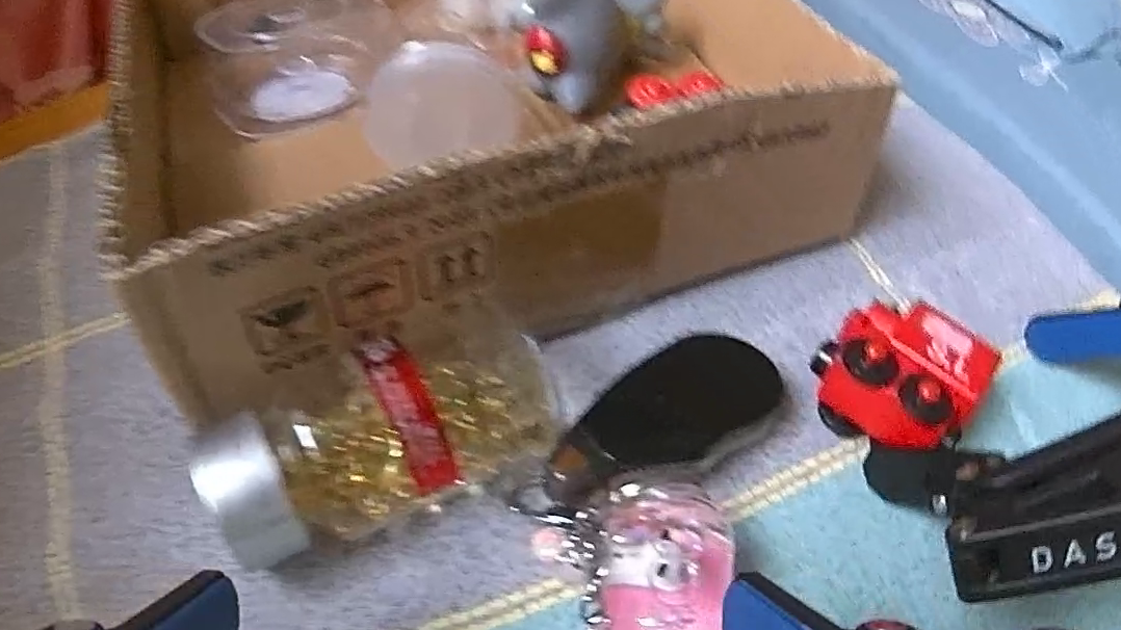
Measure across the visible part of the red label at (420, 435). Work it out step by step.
Actual size ≈ 4.0 cm
Edges: (377, 340), (444, 488)
Size in pixels = √((444 - 377)² + (488 - 340)²) = 162 px
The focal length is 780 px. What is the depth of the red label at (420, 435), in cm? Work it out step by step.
Distance = focal length × actual size / size in pixels = 780 × 4.0 / 162 = 19.3 cm
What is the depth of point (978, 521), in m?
0.147
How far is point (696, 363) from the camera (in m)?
0.226
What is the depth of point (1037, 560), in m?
0.134
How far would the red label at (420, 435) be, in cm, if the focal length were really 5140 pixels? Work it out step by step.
Distance = focal length × actual size / size in pixels = 5140 × 4.0 / 162 = 126.9 cm
